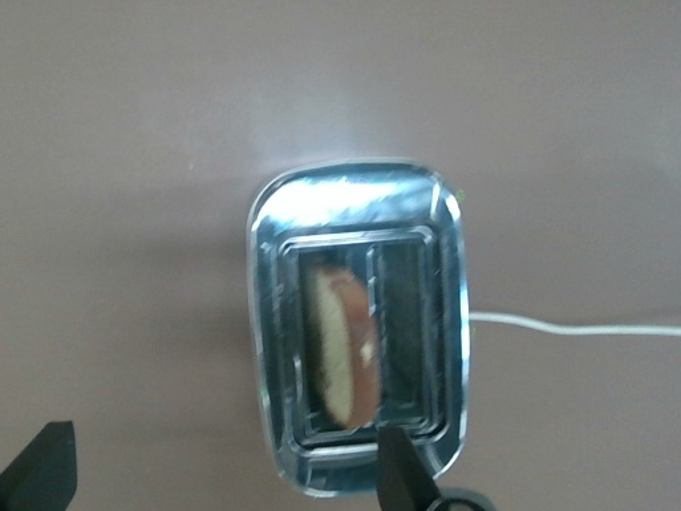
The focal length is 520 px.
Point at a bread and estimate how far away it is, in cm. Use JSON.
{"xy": [347, 374], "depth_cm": 32.8}
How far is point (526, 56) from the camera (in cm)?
52.5
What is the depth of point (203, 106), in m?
0.522
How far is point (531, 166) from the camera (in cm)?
54.1
